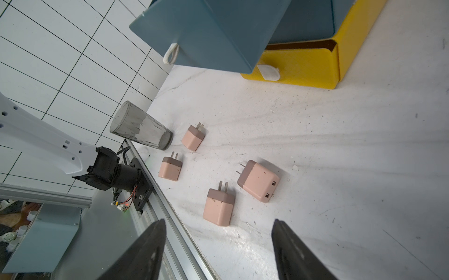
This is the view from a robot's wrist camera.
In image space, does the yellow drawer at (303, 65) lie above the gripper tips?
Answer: Yes.
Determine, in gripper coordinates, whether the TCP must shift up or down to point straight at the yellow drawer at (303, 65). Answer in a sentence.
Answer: The gripper should go up.
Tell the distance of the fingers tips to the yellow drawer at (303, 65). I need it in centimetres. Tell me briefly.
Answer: 22.1 cm, roughly.
